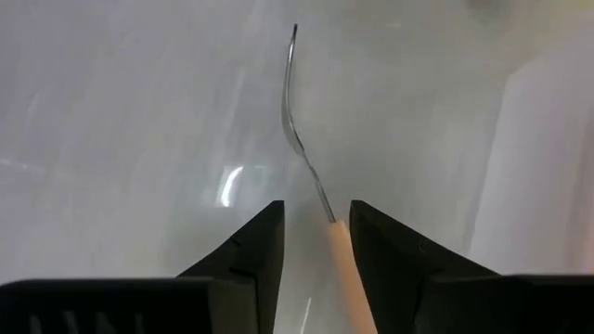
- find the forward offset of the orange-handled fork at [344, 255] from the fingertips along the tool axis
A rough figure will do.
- 3cm
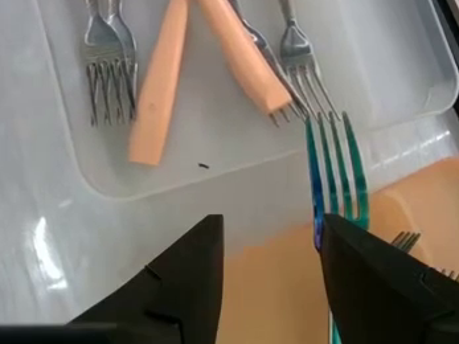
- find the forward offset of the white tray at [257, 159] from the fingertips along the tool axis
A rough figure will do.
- 15cm
